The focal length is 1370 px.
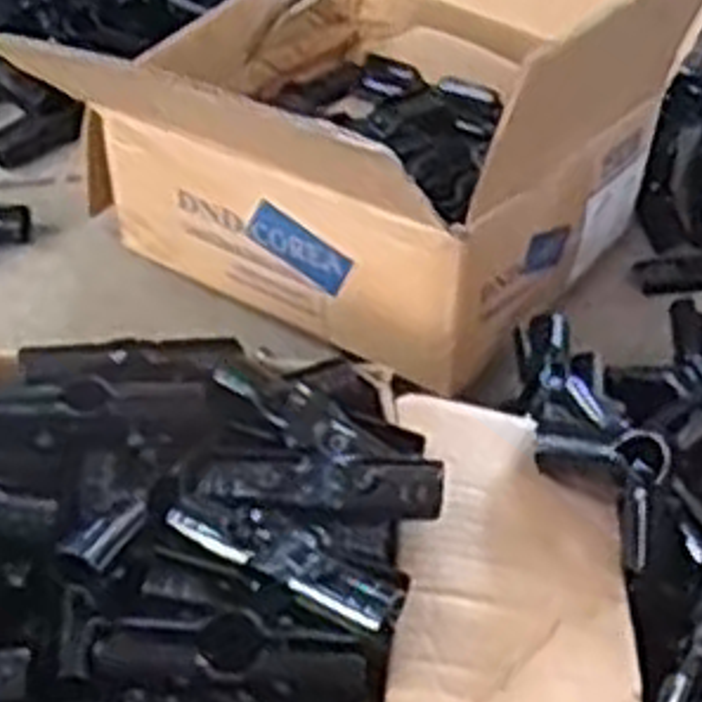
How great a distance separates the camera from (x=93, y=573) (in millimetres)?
720

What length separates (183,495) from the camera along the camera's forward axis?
2.438ft

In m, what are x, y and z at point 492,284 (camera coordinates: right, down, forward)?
(0.096, -0.045, 0.921)

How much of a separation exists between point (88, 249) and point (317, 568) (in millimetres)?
499

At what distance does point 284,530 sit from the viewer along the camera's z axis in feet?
2.378

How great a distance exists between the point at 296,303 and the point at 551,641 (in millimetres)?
353

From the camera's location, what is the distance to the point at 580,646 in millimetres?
746

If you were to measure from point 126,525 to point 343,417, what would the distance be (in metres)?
0.143

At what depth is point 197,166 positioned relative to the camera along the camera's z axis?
957 mm

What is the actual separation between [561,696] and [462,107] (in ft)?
1.870

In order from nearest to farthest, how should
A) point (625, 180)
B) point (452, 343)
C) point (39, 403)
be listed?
1. point (39, 403)
2. point (452, 343)
3. point (625, 180)

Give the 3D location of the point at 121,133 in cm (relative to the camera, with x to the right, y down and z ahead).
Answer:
(-17.1, -16.2, 101.2)

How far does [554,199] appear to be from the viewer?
951 millimetres

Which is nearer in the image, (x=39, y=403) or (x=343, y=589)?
(x=343, y=589)

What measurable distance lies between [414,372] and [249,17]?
371 millimetres

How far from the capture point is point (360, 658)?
2.269 feet

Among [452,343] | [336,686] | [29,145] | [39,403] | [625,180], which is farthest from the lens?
[29,145]

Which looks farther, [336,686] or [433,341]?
[433,341]

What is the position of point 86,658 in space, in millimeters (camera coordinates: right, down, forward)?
(-133, 154, 708)

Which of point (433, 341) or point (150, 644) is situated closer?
point (150, 644)

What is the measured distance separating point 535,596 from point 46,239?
551 mm

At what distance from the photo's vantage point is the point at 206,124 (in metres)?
0.920

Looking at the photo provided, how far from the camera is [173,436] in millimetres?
781
